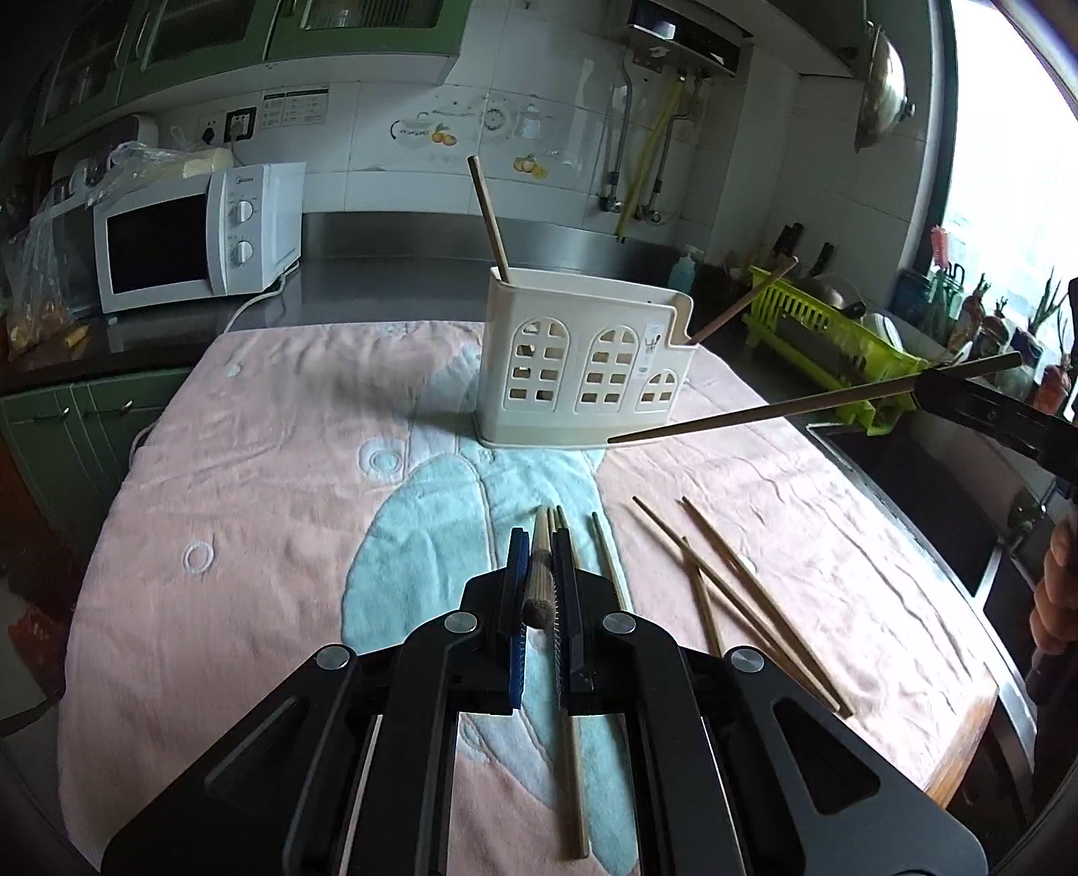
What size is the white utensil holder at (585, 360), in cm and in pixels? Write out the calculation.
Physical size ≈ 15.7 cm
Edges: (579, 447), (596, 277)
Size in the image = √((596 − 579)² + (447 − 277)²) = 171 px
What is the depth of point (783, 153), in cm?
91.5
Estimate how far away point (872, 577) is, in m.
0.30
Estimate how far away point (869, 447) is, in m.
0.59
